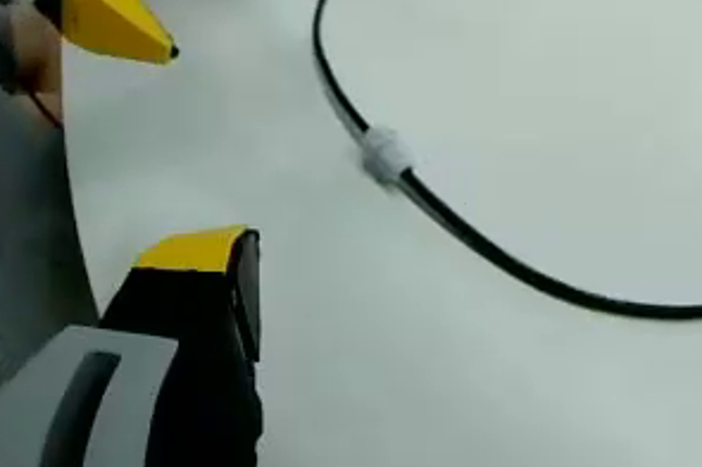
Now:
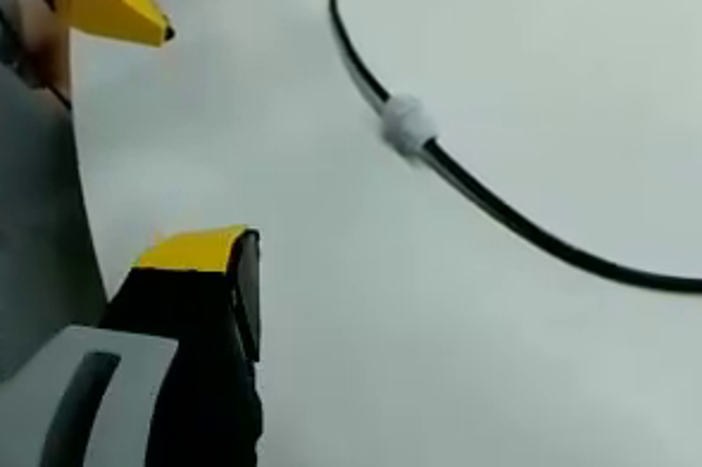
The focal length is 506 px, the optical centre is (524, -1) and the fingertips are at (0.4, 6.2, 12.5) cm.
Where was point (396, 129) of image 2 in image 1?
[375, 159]
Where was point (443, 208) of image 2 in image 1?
[420, 236]
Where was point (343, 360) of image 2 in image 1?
[330, 373]
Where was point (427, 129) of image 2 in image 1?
[403, 160]
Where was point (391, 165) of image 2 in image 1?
[370, 193]
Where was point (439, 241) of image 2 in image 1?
[416, 268]
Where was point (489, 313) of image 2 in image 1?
[466, 337]
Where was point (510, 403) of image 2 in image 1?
[489, 422]
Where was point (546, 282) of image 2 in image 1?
[524, 310]
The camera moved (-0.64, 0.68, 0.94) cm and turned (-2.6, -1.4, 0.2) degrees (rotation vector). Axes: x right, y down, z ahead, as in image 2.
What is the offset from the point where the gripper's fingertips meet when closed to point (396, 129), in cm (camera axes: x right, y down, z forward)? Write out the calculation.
Same point in image 1: (375, 159)
Lens distortion: too large to triangulate
Depth ≈ 25.7 cm
Right of the camera ≈ -6.8 cm
Down from the camera ≈ 6.9 cm
From the fingertips = (right, down, depth) − fingertips = (-6.8, 6.9, 25.7) − (0.4, 6.2, 12.5) = (-7.2, 0.7, 13.2) cm
Would the fingertips close on that exact spot? no
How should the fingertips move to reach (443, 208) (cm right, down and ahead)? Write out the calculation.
Same point in image 1: (420, 236)
Lens distortion: too large to triangulate
Depth ≈ 23.0 cm
Right of the camera ≈ -3.9 cm
Down from the camera ≈ 10.2 cm
From the fingertips = (right, down, depth) − fingertips = (-3.9, 10.2, 23.0) − (0.4, 6.2, 12.5) = (-4.3, 4.0, 10.5) cm
Would the fingertips close on that exact spot? no
